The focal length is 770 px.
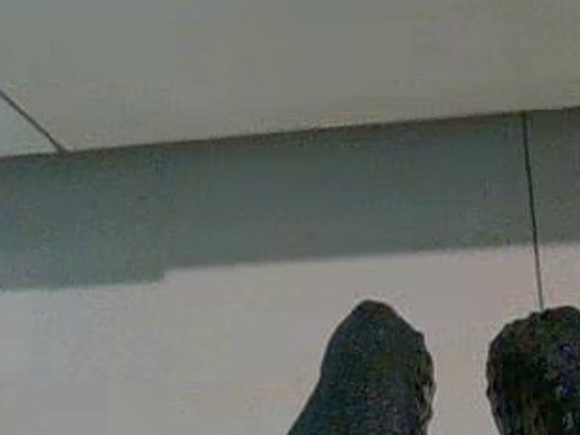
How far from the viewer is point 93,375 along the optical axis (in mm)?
756

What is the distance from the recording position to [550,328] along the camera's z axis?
3.27 inches

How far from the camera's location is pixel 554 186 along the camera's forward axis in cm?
70.8

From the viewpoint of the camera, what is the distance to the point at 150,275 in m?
0.78

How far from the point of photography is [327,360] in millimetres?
85

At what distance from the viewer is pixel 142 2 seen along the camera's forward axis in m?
0.56

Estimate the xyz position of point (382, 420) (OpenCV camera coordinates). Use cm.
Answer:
(0.9, 1.9, 7.0)

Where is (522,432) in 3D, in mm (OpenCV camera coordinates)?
(26, 24, 82)

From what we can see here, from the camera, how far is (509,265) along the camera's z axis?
0.69 meters

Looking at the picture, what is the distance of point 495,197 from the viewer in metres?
0.72

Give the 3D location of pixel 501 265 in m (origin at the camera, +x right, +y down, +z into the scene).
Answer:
(0.197, 0.045, 0.689)

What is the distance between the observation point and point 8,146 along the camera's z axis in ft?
2.59
